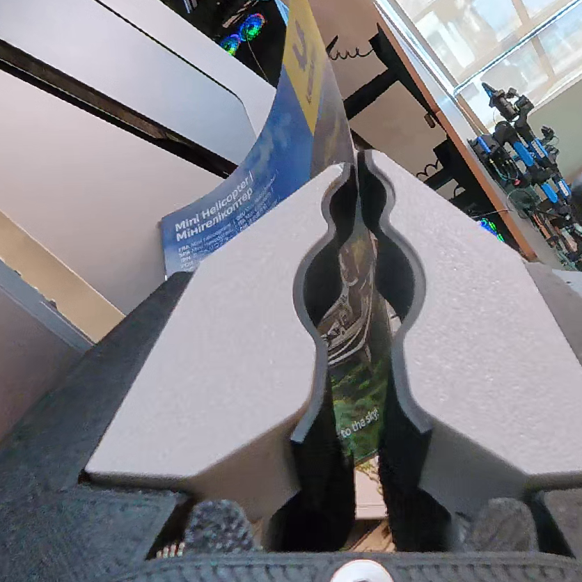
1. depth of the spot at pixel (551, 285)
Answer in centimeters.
8.7
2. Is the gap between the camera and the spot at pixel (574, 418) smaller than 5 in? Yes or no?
Yes
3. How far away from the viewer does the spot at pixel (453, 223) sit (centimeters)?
10.2
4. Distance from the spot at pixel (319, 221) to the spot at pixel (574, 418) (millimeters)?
56
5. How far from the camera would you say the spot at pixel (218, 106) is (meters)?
0.408
